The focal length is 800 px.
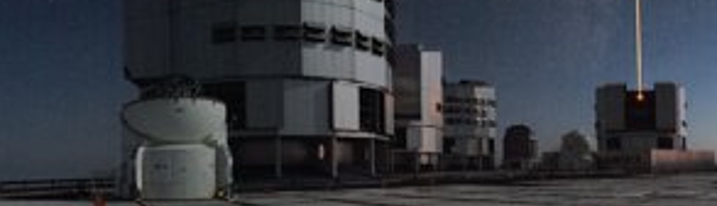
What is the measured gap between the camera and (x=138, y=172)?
104 ft

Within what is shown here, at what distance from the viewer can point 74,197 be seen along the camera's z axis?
1466 inches

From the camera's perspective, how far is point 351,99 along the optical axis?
6158 cm

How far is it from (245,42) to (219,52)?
219cm

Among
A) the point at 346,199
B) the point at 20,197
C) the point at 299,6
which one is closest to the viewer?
the point at 346,199

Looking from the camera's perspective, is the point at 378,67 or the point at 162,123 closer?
the point at 162,123

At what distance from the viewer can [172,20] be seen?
61403mm

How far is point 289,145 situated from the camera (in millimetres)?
62091

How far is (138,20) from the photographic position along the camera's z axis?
62.8m

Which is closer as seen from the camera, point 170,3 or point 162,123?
point 162,123

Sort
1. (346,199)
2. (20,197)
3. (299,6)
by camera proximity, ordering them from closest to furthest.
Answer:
(346,199) < (20,197) < (299,6)

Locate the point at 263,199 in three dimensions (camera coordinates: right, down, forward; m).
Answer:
(-3.58, 3.66, 30.85)

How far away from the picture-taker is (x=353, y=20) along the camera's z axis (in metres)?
61.7

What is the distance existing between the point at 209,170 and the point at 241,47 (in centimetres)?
2639

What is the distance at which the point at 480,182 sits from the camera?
50331mm

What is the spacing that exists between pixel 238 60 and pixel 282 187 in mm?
15173

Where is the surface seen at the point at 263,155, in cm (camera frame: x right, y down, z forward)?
(-715, 398, 6165)

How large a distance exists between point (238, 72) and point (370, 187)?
665 inches

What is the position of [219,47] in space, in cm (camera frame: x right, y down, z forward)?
(-996, -399, 5864)

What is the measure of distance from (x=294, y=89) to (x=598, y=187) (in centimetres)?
2587

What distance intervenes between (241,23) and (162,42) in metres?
7.26

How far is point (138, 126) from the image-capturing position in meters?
33.3

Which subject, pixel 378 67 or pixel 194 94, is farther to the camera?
pixel 378 67
